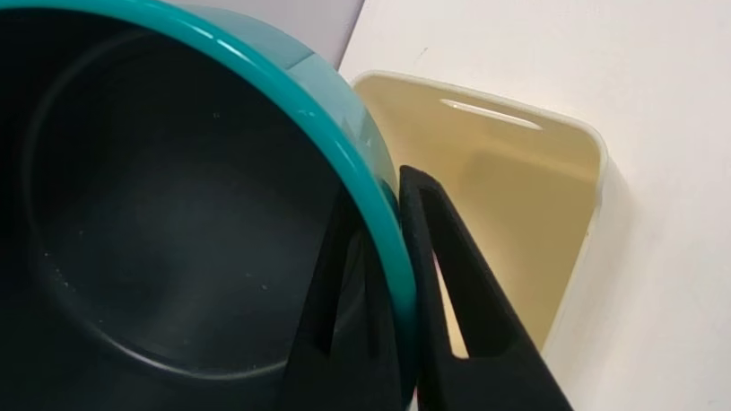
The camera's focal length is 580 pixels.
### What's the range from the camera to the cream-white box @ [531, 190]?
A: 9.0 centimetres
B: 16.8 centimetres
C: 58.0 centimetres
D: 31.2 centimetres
D

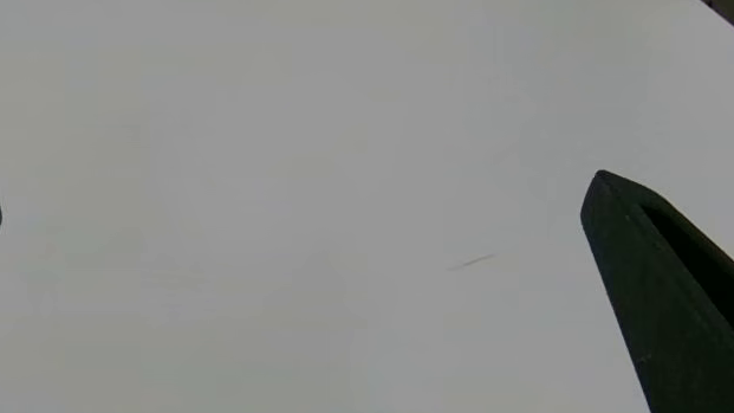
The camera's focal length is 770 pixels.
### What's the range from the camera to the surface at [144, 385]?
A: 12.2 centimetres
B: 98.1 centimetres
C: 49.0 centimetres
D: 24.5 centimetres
D

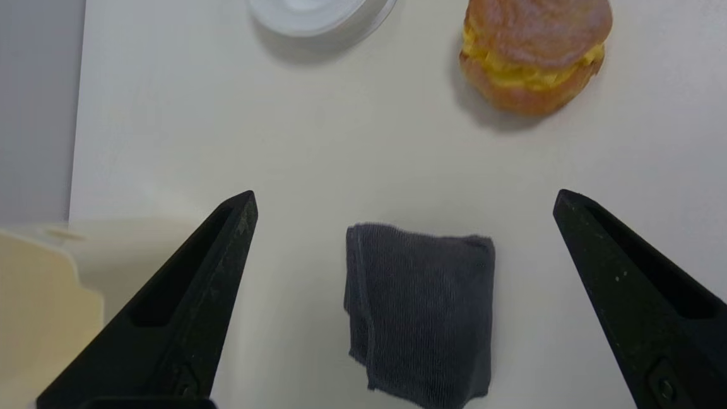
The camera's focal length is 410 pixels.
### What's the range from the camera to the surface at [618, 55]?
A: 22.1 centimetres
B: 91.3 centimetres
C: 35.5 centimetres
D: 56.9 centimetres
A

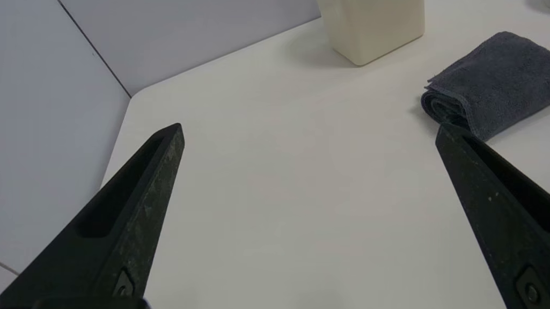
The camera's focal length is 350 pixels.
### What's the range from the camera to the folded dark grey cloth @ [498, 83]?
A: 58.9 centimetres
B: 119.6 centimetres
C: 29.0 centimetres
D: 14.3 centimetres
C

